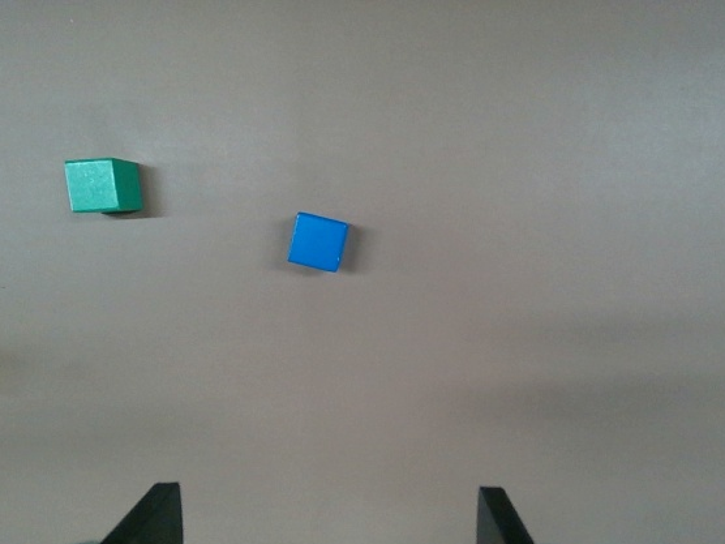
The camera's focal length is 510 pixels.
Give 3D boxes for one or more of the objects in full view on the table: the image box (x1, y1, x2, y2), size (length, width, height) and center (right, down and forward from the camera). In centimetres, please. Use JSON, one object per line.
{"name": "green cube", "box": [65, 158, 142, 213], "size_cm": [5.9, 5.0, 4.6], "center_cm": [-25.7, -8.6, 52.2]}

